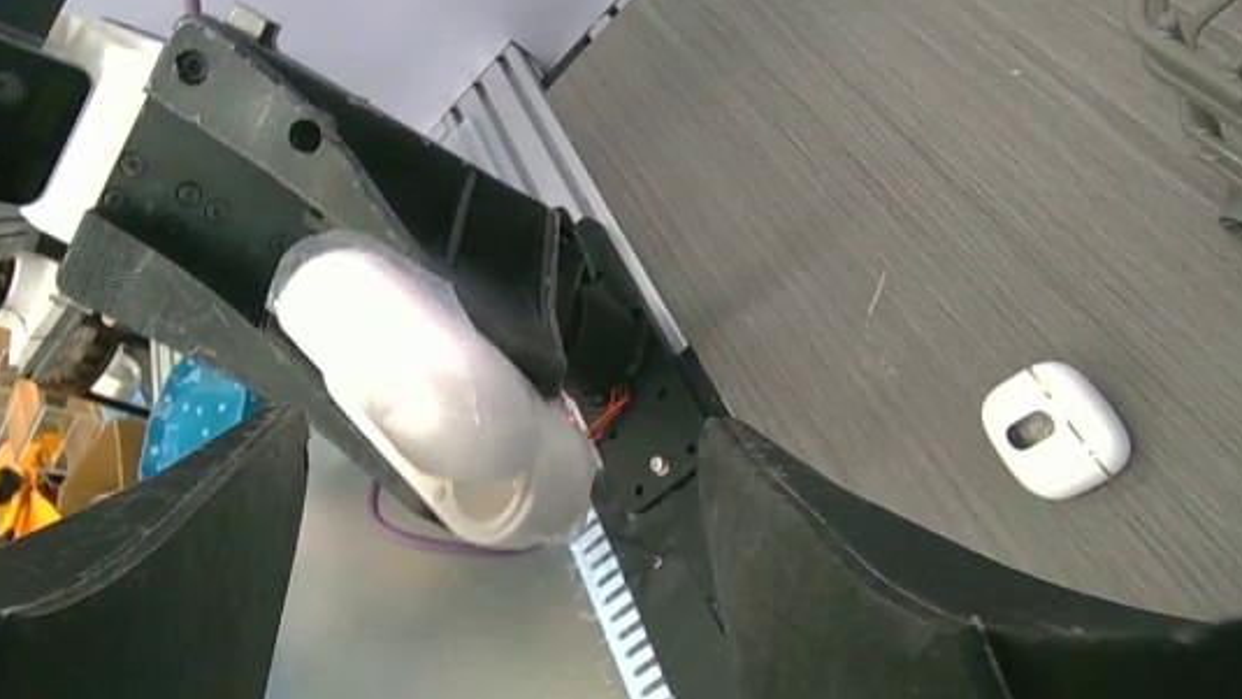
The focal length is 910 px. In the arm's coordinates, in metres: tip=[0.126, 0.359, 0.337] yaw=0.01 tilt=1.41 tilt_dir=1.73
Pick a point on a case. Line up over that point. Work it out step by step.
Case: at (430, 386)
Going straight down, the gripper lands at: (499, 436)
Gap right in the image ~ 0.001 m
Gap up in the image ~ 0.003 m
Image right, in the arm's axes = (cos(yaw), sin(yaw)) = (cos(0.01), sin(0.01)) = (1.000, 0.010)
Image up, in the arm's axes = (-sin(yaw), cos(yaw)) = (-0.010, 1.000)
Move = gap right * image right + gap up * image up = 0.001 * (1.000, 0.010) + 0.003 * (-0.010, 1.000) = (0.001, 0.003) m
Target = tip + move = (0.126, 0.359) + (0.001, 0.003) = (0.127, 0.362) m
Length of the move = sqrt(0.001**2 + 0.003**2) = 0.003 m
Lined up before the move (within 0.02 m)? 0.003 < 0.02, so yes
